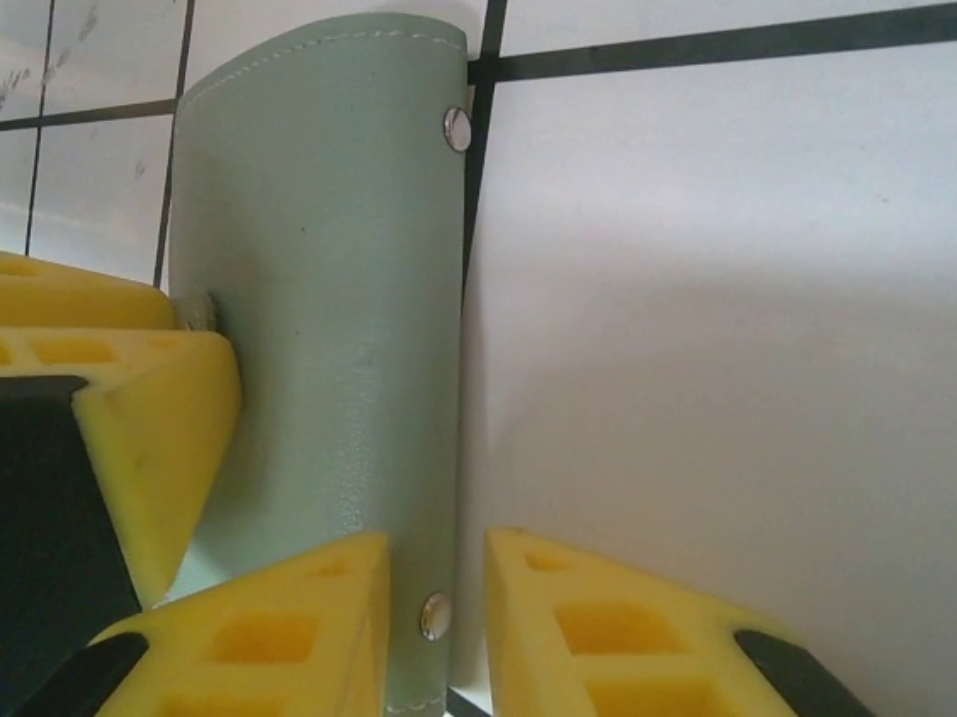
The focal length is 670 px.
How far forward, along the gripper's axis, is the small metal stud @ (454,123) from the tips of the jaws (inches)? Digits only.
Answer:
1.5
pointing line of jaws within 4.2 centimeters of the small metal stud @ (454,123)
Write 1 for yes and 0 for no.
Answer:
0
